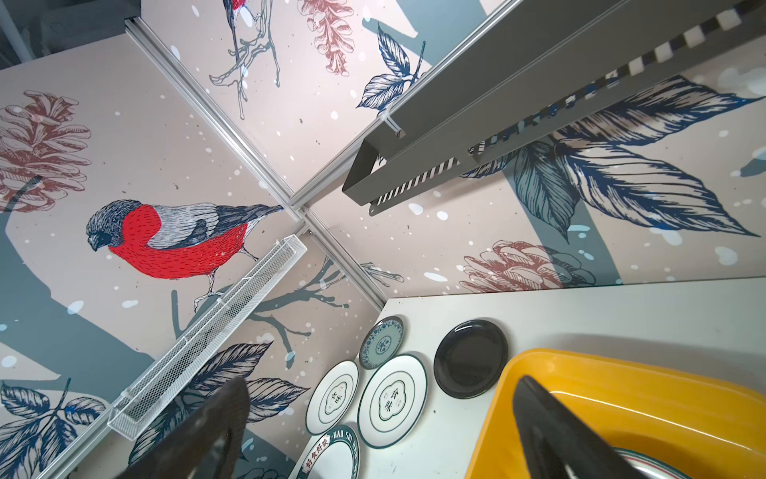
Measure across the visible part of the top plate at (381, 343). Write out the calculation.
True size ≈ 15.2 cm
Opposite edges: (361, 365), (401, 321)
Apparent size = √((401 − 361)² + (365 − 321)²) = 59 px
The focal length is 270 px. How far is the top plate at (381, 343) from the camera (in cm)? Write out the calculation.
Distance = focal length × true size ÷ apparent size = 270 × 15.2 ÷ 59 = 69.6 cm
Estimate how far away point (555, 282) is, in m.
0.518
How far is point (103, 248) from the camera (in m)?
0.548
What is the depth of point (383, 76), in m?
0.445
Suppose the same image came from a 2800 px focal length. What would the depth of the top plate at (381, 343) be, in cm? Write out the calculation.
Distance = focal length × true size ÷ apparent size = 2800 × 15.2 ÷ 59 = 721.4 cm
